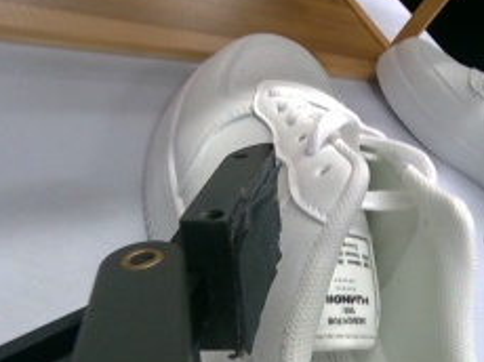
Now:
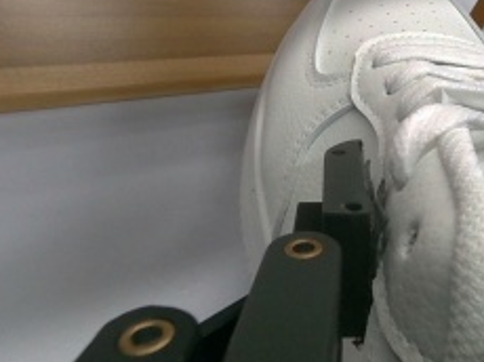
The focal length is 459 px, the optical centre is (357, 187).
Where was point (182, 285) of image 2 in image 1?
[95, 216]
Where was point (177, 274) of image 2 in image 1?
[92, 207]
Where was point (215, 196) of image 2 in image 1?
[137, 147]
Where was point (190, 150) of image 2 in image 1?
[117, 103]
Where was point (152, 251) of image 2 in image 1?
[69, 183]
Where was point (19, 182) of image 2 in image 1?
out of view
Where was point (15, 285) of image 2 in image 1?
out of view
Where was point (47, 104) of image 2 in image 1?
out of view
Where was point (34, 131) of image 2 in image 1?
out of view
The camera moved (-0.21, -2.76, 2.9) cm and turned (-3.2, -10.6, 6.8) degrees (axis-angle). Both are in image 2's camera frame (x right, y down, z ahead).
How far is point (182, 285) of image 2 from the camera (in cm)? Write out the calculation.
In image 1: (95, 216)
Lens distortion: small
Corrected for the turn = (95, 216) rotated by (3.2, 10.6, -6.8) degrees = (202, 212)
Parallax in y = 212 - 285 = -73 px
Pixels from centre = 212 - 187 = 25 px
Depth = (focal length × move down - pixels from centre × move ahead) / parallax = (459 × (-2.76) - 25 × 2.9) / (-73) = (-1266.84 - 72.5) / (-73) = -1339.34 / (-73) = 18.3 cm
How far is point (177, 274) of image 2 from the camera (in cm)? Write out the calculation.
In image 1: (92, 207)
Lens distortion: small
Corrected for the turn = (92, 207) rotated by (3.2, 10.6, -6.8) degrees = (198, 205)
Parallax in y = 205 - 274 = -69 px
Pixels from centre = 205 - 187 = 18 px
Depth = (focal length × move down - pixels from centre × move ahead) / parallax = (459 × (-2.76) - 18 × 2.9) / (-69) = (-1266.84 - 52.2) / (-69) = -1319.04 / (-69) = 19.1 cm
